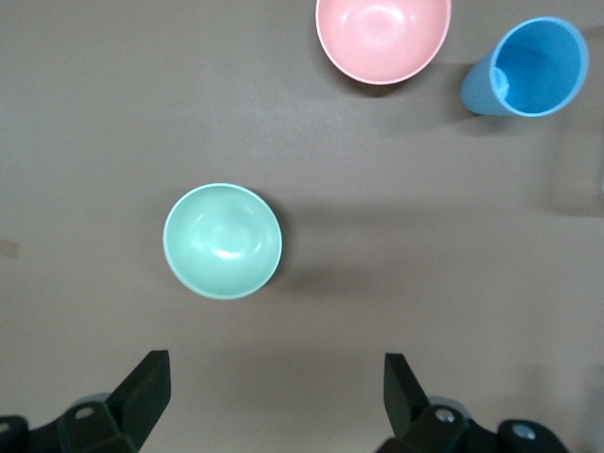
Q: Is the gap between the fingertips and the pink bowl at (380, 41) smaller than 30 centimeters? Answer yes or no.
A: No.
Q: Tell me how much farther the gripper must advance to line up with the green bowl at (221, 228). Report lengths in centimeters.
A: 29.8
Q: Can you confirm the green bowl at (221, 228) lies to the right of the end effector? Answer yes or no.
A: No.
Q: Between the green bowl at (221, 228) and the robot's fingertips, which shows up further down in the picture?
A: The robot's fingertips.
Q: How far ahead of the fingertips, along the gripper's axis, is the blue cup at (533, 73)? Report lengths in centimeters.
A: 23.6
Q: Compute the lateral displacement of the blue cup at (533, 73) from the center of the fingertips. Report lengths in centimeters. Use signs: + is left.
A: -25.3
